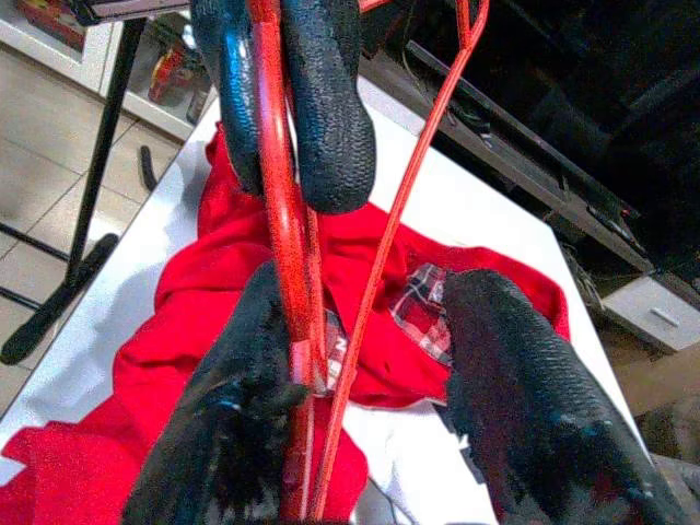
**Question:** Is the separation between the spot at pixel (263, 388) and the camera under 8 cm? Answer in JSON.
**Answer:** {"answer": true}

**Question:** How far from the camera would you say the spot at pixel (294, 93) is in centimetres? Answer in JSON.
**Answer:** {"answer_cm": 7.4}

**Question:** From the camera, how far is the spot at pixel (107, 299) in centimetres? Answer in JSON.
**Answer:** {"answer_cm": 29.1}

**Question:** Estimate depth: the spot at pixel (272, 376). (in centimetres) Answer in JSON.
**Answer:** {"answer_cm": 6.5}

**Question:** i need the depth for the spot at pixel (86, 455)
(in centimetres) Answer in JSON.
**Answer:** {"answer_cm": 21.2}

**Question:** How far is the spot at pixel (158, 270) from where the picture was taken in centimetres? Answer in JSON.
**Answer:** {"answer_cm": 32.6}

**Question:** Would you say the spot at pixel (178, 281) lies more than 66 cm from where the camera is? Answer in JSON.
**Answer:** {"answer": false}

